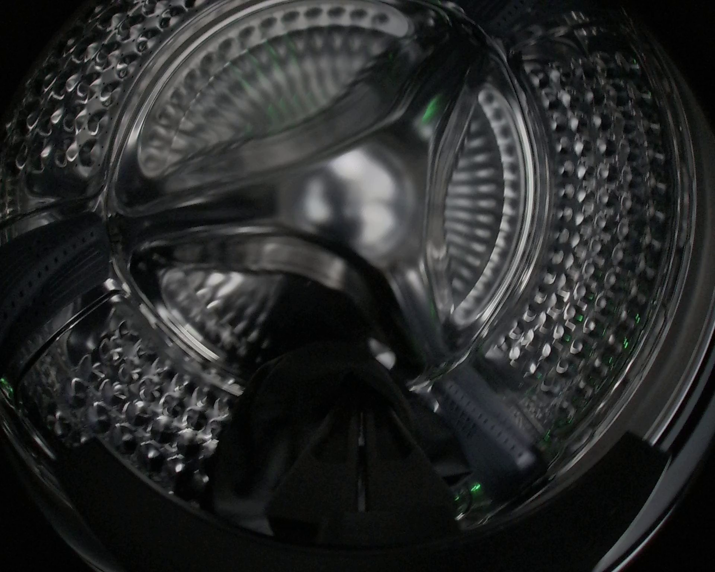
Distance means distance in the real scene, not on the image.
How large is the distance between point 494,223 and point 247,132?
253mm

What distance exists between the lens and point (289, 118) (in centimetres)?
10.6

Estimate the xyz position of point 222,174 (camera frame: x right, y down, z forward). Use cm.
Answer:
(-9.8, -8.1, 11.0)

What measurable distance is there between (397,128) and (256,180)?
0.107 m

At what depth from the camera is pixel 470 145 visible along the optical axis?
14.7 centimetres

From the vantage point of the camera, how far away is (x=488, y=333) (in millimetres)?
235

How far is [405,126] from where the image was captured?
115 millimetres

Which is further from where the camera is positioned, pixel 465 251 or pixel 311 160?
pixel 465 251

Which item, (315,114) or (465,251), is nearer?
(315,114)

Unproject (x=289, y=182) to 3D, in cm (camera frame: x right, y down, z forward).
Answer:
(-4.7, -7.2, 12.1)

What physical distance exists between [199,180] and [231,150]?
33 mm

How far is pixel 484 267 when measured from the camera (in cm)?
21.3

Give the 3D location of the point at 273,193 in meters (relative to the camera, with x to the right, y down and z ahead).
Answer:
(-0.060, -0.066, 0.123)

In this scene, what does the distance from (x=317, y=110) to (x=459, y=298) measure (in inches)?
9.34

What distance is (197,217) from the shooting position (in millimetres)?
122

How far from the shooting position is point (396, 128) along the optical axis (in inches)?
4.53

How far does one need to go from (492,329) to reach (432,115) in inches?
10.27

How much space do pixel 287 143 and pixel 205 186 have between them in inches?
2.74

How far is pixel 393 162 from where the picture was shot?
0.414 feet

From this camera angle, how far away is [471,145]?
0.147 metres
